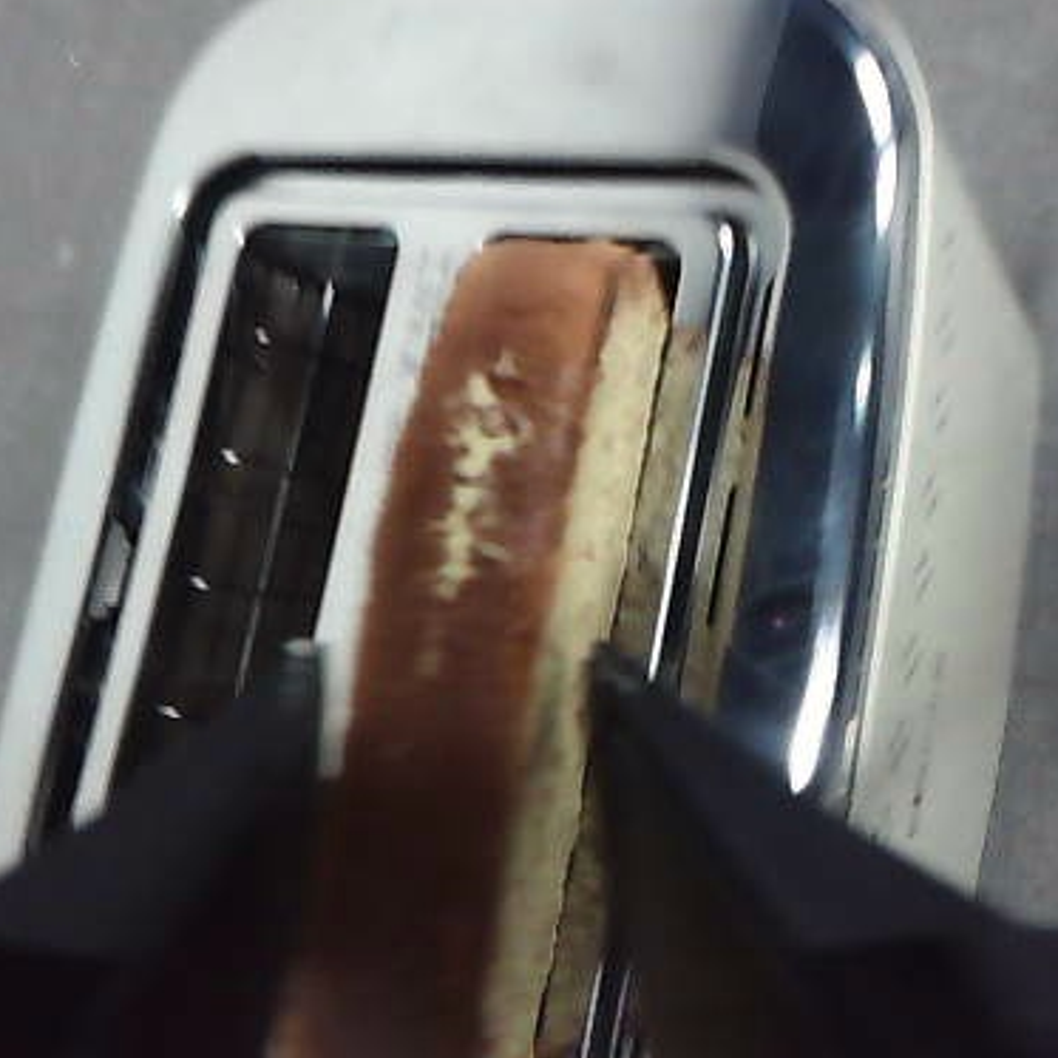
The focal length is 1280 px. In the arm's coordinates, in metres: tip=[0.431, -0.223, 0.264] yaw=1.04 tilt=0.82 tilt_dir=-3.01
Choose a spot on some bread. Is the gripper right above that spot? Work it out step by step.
Bread: pixel (452, 809)
Spot straight below the gripper: (457, 687)
Gap right in the image ≈ 0.010 m
Gap up in the image ≈ -0.011 m
Image right, in the arm's axes = (cos(yaw), sin(yaw)) = (cos(1.04), sin(1.04)) = (0.506, 0.862)
Image up, in the arm's axes = (-sin(yaw), cos(yaw)) = (-0.862, 0.506)
Move = gap right × image right + gap up × image up = 0.010 × (0.506, 0.862) + (-0.011) × (-0.862, 0.506) = (0.015, 0.003) m
Target = tip + move = (0.431, -0.223) + (0.015, 0.003) = (0.446, -0.220) m
Length of the move = √(0.015² + 0.003²) = 0.015 m
Lined up (within 0.02 m)? 0.015 < 0.02, so yes
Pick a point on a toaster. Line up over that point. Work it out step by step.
Toaster: pixel (673, 92)
Spot straight below the gripper: (457, 687)
Gap right in the image ≈ 0.000 m
Gap up in the image ≈ 0.099 m
Image right, in the arm's axes = (cos(yaw), sin(yaw)) = (cos(1.04), sin(1.04)) = (0.506, 0.862)
Image up, in the arm's axes = (-sin(yaw), cos(yaw)) = (-0.862, 0.506)
Move = gap right × image right + gap up × image up = 0.000 × (0.506, 0.862) + 0.099 × (-0.862, 0.506) = (-0.085, 0.050) m
Target = tip + move = (0.431, -0.223) + (-0.085, 0.050) = (0.346, -0.173) m
Length of the move = √((-0.085)² + 0.050²) = 0.099 m
Lined up already (within 0.02 m)? 0.099 ≥ 0.02, so no
